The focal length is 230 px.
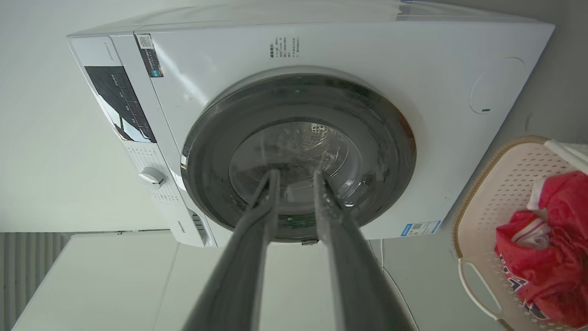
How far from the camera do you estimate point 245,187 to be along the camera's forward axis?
499mm
